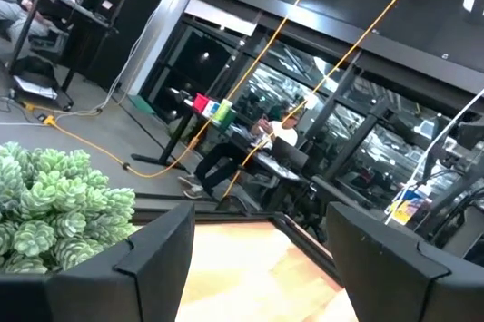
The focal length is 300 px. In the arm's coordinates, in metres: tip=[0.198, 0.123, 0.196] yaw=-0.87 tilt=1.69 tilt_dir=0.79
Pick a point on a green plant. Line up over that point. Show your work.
Green plant: pixel (31, 214)
Where the gripper would land: below the picture
Gap right in the picture: about -0.092 m
Gap up in the picture: about 0.060 m
Picture right, in the arm's axes = (cos(yaw), sin(yaw)) = (cos(-0.87), sin(-0.87)) = (0.645, -0.764)
Picture up, in the arm's axes = (-sin(yaw), cos(yaw)) = (0.764, 0.645)
Move = gap right * picture right + gap up * picture up = -0.092 * (0.645, -0.764) + 0.060 * (0.764, 0.645) = (-0.014, 0.109) m
Target = tip + move = (0.198, 0.123) + (-0.014, 0.109) = (0.184, 0.232) m
Distance to move = sqrt((-0.014)^2 + 0.109^2) = 0.110 m
Lined up to begin with (within 0.02 m)? 0.110 >= 0.02, so no
